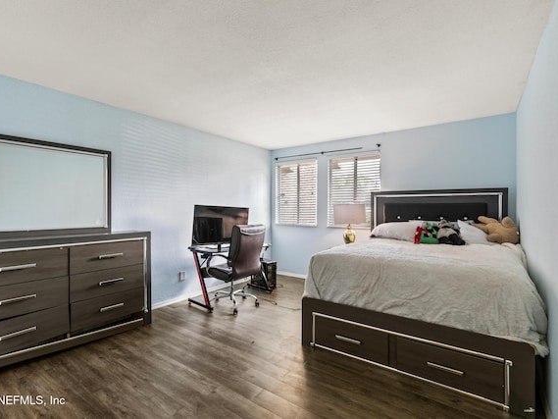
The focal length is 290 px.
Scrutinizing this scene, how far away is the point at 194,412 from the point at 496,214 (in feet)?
12.6

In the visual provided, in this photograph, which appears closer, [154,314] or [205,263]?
[154,314]

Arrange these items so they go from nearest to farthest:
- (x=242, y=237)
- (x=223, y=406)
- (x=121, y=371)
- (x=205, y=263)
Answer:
(x=223, y=406) < (x=121, y=371) < (x=242, y=237) < (x=205, y=263)

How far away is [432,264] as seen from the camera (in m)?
2.09

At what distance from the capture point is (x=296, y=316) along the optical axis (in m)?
3.33

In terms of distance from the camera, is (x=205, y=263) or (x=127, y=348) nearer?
(x=127, y=348)

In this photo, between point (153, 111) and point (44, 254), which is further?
point (153, 111)

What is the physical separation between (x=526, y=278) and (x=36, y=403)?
321 cm

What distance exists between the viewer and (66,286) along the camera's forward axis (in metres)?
2.48

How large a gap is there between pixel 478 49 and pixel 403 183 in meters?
2.30

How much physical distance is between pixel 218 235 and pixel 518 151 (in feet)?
12.2

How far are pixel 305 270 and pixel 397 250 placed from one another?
2.67m

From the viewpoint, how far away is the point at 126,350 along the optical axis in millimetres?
2488

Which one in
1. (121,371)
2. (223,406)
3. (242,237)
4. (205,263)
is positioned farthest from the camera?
(205,263)

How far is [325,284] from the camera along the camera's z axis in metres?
2.52

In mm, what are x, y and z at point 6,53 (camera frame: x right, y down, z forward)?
(-2075, -1185, 2124)

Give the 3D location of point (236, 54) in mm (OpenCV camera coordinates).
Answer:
(-325, -1180, 2176)

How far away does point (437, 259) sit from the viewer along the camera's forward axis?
7.26ft

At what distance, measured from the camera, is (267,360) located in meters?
2.34

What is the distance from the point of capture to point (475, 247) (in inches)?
113

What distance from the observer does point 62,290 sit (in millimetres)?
2457

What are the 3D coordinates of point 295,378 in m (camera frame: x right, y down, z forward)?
(0.12, 1.23, 2.10)

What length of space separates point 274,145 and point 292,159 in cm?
44
